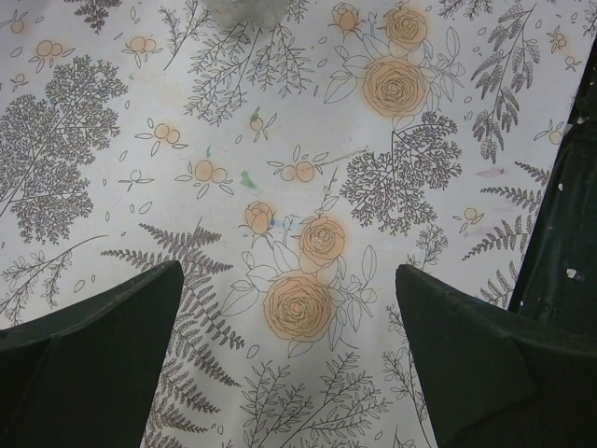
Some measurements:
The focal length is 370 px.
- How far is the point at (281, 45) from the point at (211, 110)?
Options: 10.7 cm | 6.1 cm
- 6.1 cm
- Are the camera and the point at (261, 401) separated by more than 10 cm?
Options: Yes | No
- Yes
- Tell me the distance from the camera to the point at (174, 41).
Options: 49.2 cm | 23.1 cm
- 23.1 cm
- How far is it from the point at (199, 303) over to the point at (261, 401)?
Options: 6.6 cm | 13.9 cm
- 6.6 cm
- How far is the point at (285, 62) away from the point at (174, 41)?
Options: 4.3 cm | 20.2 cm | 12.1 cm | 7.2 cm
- 7.2 cm
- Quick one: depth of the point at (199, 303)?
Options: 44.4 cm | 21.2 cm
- 21.2 cm
